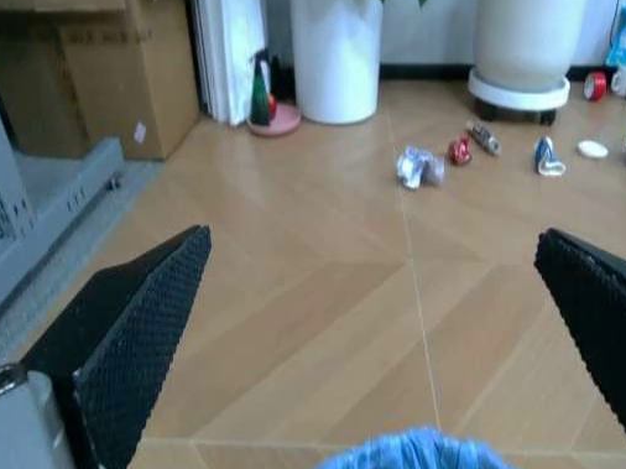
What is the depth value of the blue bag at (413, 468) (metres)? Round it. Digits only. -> 0.3
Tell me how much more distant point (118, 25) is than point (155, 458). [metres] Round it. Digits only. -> 0.6
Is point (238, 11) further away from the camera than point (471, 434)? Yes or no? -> yes
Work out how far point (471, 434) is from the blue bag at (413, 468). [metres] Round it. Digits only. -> 0.3
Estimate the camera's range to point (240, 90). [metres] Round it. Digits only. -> 1.5
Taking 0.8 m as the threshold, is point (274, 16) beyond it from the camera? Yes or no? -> yes
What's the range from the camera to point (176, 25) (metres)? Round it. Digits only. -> 1.4
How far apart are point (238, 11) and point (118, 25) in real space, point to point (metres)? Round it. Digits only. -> 0.4
